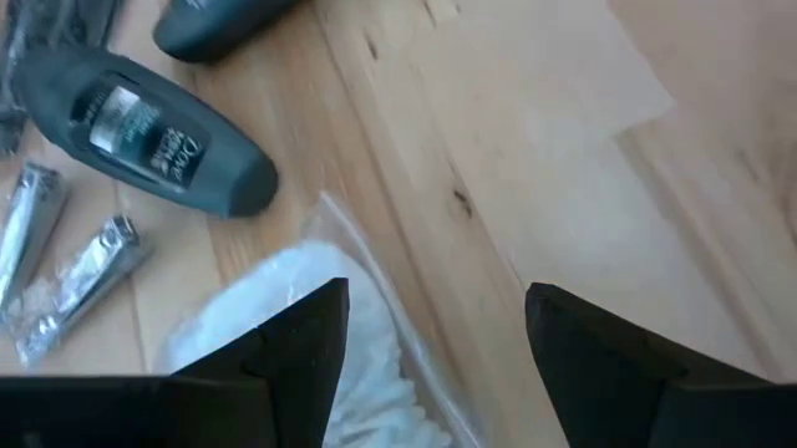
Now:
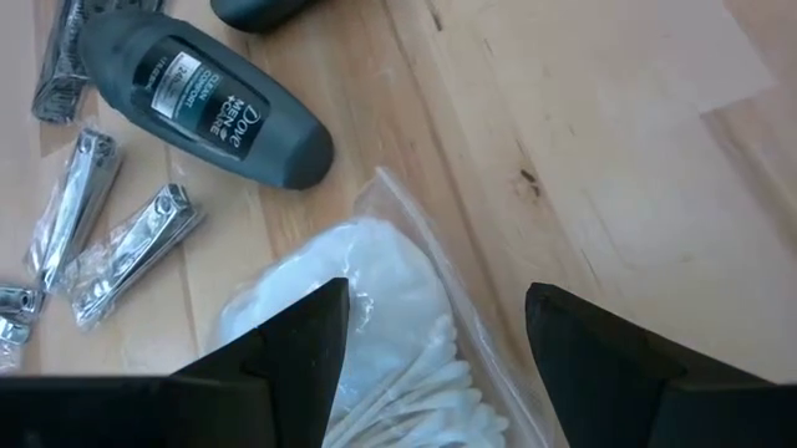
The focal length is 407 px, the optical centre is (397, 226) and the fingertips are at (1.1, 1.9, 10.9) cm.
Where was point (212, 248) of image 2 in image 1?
[161, 277]
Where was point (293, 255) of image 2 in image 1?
[240, 281]
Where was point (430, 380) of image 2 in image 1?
[374, 399]
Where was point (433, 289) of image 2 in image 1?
[377, 310]
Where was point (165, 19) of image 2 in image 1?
[103, 54]
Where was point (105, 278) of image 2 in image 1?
[50, 314]
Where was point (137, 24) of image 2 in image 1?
[74, 59]
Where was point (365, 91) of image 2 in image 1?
[307, 118]
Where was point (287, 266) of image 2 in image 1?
[234, 292]
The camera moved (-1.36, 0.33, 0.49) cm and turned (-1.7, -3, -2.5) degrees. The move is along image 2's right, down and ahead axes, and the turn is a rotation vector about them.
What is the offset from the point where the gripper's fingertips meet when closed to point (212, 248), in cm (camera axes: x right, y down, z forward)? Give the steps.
Same point in image 1: (161, 277)
Lens distortion: small, but there's too little parallax to triangulate reliably
Estimated depth ~ 17.4 cm
Right of the camera = (x - centre x) * depth / focal length = (212 - 397) * 17.4 / 407 = -7.9 cm
Down from the camera = (y - centre y) * depth / focal length = (248 - 226) * 17.4 / 407 = 0.9 cm
From the fingertips = (right, down, depth) - fingertips = (-7.9, 0.9, 17.4) - (1.1, 1.9, 10.9) = (-9.0, -1.0, 6.5) cm
Between the fingers? no
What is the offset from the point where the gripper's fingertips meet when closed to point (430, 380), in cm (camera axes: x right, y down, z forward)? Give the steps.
Same point in image 1: (374, 399)
Lens distortion: small
With the camera's turn undone = (374, 399) rotated by (1.7, 3, 2.5) degrees = (388, 384)
Parallax in x = 388 - 430 = -42 px
Pixels from centre = 388 - 397 = -9 px
Depth = (focal length * move right - pixels from centre * move ahead) / parallax = (407 * (-1.36) - (-9) * 0.49) / (-42) = (-553.52 - (-4.41)) / (-42) = -549.11 / (-42) = 13.1 cm
Right of the camera = (x - centre x) * depth / focal length = (430 - 397) * 13.1 / 407 = 1.1 cm
Down from the camera = (y - centre y) * depth / focal length = (380 - 226) * 13.1 / 407 = 5.0 cm
From the fingertips = (right, down, depth) - fingertips = (1.1, 5.0, 13.1) - (1.1, 1.9, 10.9) = (0.0, 3.1, 2.2) cm
Between the fingers? no
